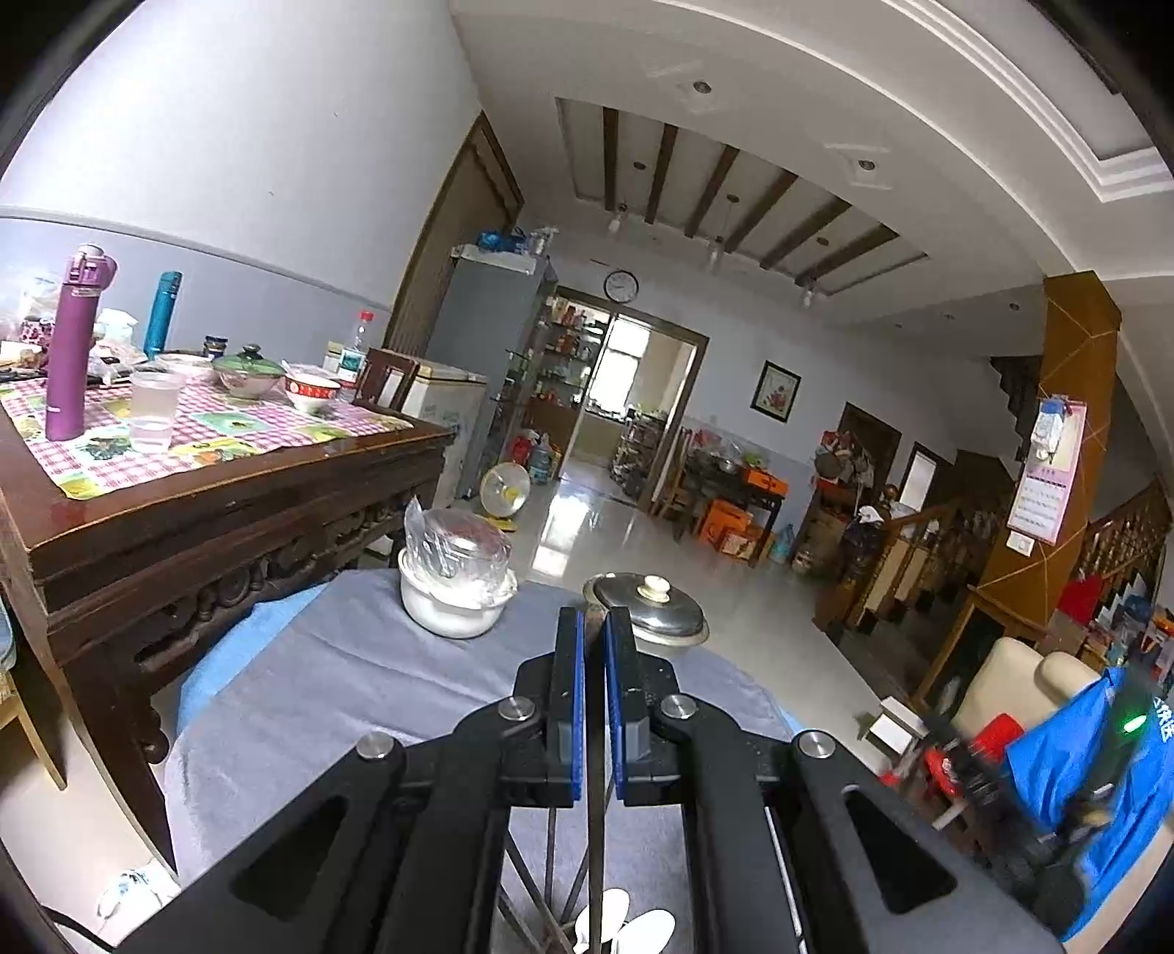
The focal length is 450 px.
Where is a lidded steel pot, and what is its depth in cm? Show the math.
Position in the image: (649, 605)
Opposite edges: (604, 573), (700, 644)
Size in pixels = √((700 − 604)² + (644 − 573)²) = 119 px
Actual size ≈ 19.8 cm
Distance = focal length × actual size ÷ size in pixels = 450 × 19.8 ÷ 119 = 74.9 cm
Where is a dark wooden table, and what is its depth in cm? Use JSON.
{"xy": [205, 499], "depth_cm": 32.9}
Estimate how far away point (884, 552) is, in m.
2.78
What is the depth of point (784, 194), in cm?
231.2
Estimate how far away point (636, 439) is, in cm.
523.8
